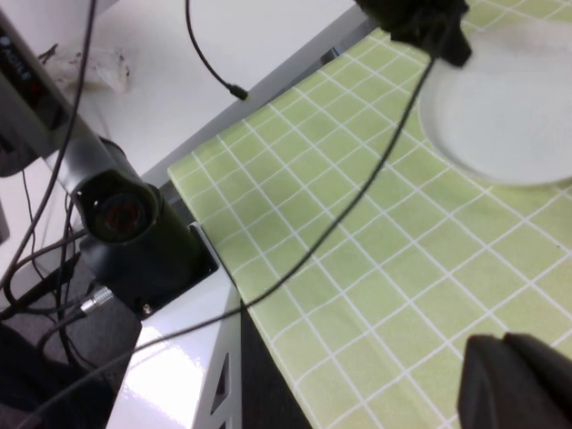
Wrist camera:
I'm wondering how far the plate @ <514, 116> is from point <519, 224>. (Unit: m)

0.132 metres.

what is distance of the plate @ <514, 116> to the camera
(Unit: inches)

20.7 inches.

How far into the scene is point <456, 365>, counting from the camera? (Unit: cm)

39.8 centimetres.

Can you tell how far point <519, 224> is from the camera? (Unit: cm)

44.5 centimetres.

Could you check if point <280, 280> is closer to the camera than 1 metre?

Yes.

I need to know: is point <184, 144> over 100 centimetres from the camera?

No.

